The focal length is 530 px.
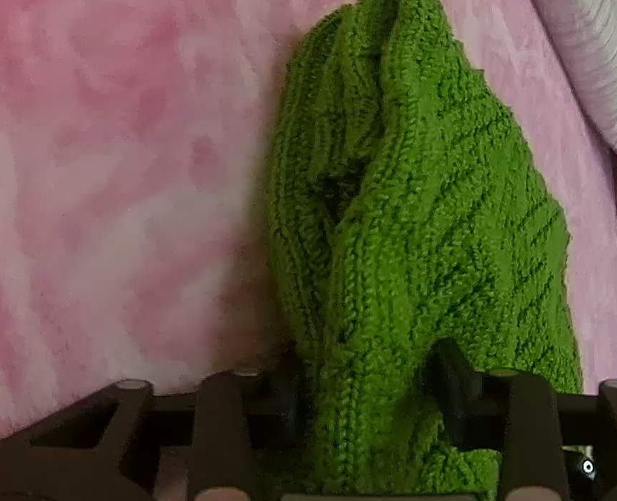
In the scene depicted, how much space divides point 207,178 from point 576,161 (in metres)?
0.634

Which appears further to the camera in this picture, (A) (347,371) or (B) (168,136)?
(B) (168,136)

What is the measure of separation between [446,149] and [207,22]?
0.081 m

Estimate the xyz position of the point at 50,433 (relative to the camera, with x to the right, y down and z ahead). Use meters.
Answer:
(-0.046, 0.032, 0.082)

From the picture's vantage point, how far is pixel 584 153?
2.270ft

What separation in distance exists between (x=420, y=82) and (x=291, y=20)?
6.9 centimetres

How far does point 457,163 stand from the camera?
150 mm

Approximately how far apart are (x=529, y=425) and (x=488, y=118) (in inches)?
4.82

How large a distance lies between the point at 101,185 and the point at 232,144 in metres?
0.047

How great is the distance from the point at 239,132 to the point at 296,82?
29 mm

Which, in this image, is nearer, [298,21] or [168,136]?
[168,136]

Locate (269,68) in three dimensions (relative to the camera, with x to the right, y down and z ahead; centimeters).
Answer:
(-1.4, -6.0, 17.0)

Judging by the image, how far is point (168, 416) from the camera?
3.66 inches

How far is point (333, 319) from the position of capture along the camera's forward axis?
0.377ft

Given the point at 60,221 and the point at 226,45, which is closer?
the point at 60,221

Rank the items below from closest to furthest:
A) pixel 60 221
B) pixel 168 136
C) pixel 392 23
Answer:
pixel 60 221 → pixel 168 136 → pixel 392 23

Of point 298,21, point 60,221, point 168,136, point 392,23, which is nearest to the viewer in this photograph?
point 60,221

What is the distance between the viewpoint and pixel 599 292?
2.073ft

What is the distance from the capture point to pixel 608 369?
2.006 ft

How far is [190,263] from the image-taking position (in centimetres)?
13.0

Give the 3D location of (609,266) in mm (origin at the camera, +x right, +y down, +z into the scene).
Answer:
(454, 28, 721)

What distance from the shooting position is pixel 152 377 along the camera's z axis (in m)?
0.114

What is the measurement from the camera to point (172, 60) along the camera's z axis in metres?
0.136
